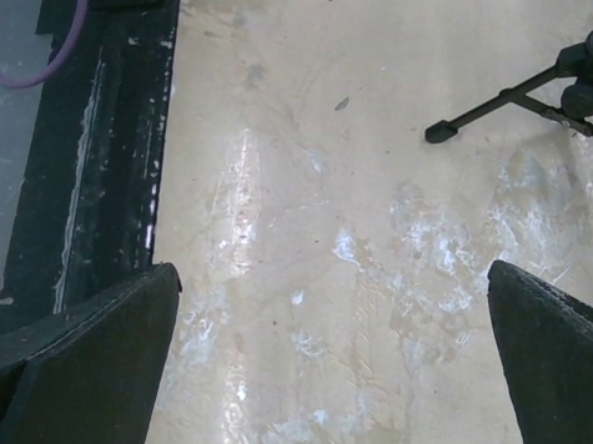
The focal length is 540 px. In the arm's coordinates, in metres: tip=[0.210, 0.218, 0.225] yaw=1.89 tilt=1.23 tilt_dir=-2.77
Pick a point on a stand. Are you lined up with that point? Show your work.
Stand: at (591, 61)
Going straight down, the gripper lands at: (376, 385)
Offset right in the image ≈ 0.128 m
Offset up in the image ≈ 0.158 m
Image right, in the arm's axes = (cos(yaw), sin(yaw)) = (cos(1.89), sin(1.89)) = (-0.314, 0.949)
Image up, in the arm's axes = (-sin(yaw), cos(yaw)) = (-0.949, -0.314)
Move = offset right × image right + offset up × image up = 0.128 × (-0.314, 0.949) + 0.158 × (-0.949, -0.314) = (-0.190, 0.072) m
New position = tip + move = (0.210, 0.218) + (-0.190, 0.072) = (0.020, 0.290) m
Length of the move = √((-0.190)² + 0.072²) = 0.203 m
Lined up (within 0.02 m)? 0.203 ≥ 0.02, so no
